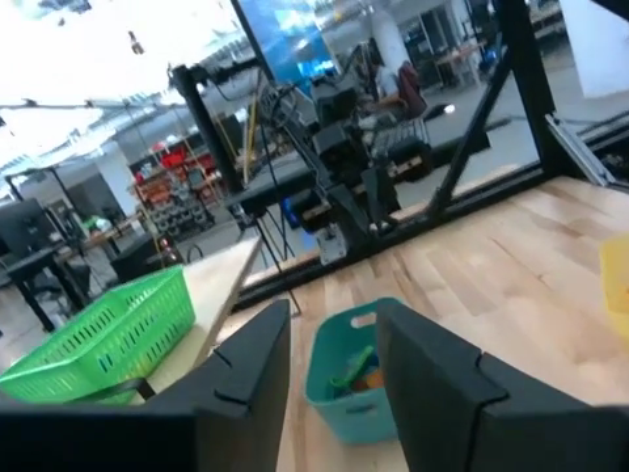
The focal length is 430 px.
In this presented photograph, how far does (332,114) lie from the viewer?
571 millimetres

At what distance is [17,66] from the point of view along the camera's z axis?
391.3 centimetres

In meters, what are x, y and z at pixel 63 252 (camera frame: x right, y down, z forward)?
(-2.482, 0.161, 4.068)

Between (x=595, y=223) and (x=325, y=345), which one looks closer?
(x=325, y=345)

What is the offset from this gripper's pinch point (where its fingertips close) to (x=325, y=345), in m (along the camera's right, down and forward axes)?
(0.006, 0.102, 0.365)

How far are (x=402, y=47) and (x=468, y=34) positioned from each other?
23.80 inches

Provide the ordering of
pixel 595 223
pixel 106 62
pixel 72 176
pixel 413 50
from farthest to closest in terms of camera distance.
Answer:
pixel 72 176 > pixel 106 62 > pixel 413 50 > pixel 595 223

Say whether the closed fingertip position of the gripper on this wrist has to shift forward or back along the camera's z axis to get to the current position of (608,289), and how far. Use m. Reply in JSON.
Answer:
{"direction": "forward", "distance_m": 0.238}

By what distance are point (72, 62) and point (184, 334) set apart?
15.285 ft

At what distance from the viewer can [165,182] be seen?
15.688 ft

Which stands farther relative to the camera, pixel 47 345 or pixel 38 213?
pixel 38 213

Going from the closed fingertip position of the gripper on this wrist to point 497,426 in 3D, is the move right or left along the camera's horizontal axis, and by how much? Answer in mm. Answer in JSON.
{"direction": "right", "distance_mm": 19}

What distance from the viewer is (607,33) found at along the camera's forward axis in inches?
145.16

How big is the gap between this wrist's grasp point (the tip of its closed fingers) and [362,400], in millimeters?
271

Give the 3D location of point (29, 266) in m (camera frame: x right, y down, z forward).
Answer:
(-2.487, 0.268, 3.569)

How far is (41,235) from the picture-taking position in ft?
12.888

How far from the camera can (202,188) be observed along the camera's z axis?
4896 millimetres

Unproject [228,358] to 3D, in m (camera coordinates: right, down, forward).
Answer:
(-0.015, 0.021, 0.071)

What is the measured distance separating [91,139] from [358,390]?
4930 mm

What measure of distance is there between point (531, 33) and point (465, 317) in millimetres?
489

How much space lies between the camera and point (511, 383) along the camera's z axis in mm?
65

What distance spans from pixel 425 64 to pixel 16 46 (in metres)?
3.742

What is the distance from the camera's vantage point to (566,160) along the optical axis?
72.7 cm

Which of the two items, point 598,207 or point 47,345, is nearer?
point 47,345

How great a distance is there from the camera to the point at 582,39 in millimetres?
3819

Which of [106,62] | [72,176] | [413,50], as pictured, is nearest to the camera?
[413,50]

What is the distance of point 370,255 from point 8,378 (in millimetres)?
593
